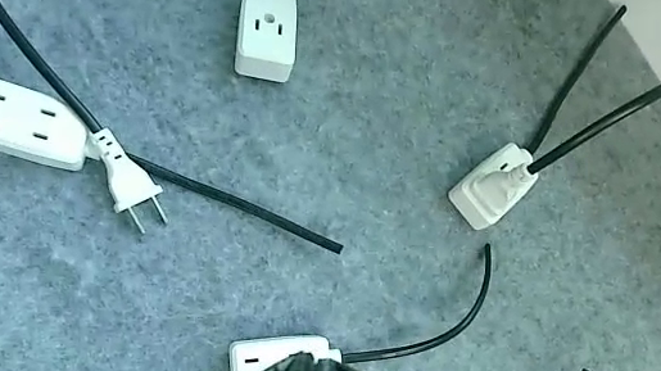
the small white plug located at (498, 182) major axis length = 6.0 centimetres
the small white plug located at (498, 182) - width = 3.3 centimetres
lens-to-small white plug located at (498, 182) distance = 35.9 centimetres
